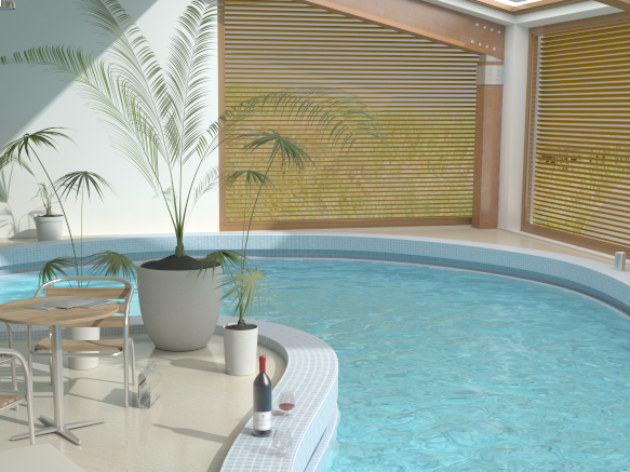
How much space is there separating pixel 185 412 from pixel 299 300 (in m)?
4.80

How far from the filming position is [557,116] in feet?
46.1

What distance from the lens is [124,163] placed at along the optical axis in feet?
45.0

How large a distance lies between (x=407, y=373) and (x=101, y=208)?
7311 mm

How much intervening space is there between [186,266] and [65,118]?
7055 millimetres

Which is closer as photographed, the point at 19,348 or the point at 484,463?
the point at 484,463

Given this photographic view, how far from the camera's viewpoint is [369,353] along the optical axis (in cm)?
824

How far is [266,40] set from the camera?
14485 millimetres

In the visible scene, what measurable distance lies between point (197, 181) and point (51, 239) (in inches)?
90.4

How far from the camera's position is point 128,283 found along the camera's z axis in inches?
242

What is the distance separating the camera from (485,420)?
6.49m

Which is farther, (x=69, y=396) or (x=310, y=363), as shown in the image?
(x=310, y=363)

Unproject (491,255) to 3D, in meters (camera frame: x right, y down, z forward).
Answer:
(2.24, 0.25, 12.30)

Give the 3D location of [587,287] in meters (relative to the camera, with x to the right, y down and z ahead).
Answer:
(3.10, 0.60, 11.03)

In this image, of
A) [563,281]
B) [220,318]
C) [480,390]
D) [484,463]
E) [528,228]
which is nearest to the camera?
[484,463]

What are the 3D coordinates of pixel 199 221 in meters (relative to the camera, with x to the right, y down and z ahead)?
(-1.71, -0.20, 14.09)

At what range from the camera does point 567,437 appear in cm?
616

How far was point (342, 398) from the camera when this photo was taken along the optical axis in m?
6.96

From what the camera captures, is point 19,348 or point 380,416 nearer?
point 380,416

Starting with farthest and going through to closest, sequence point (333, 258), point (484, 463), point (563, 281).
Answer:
point (333, 258)
point (563, 281)
point (484, 463)

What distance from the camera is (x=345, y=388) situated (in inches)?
284

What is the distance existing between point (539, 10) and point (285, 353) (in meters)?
8.35

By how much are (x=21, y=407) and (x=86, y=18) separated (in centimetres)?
867
